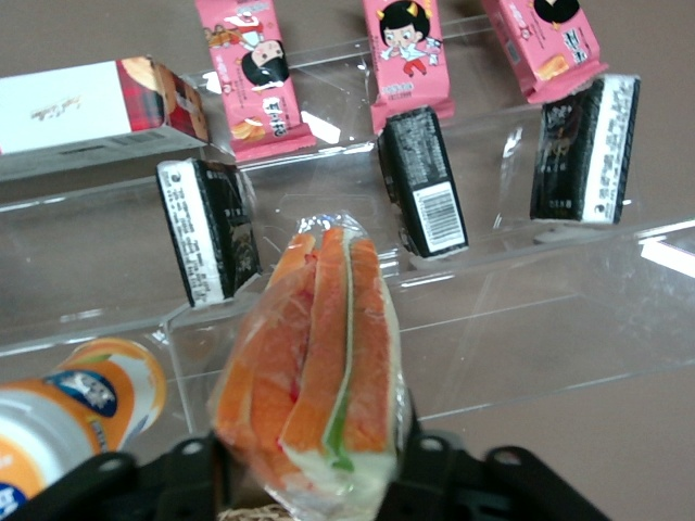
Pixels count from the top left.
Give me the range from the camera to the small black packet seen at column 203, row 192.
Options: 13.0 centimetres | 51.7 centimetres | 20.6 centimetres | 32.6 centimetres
20.6 centimetres
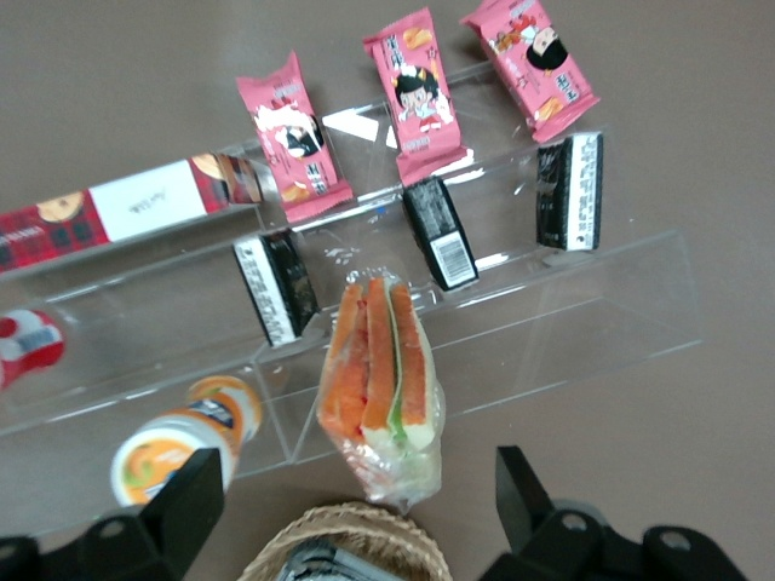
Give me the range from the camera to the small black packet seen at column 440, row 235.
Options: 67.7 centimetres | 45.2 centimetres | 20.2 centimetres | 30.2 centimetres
30.2 centimetres
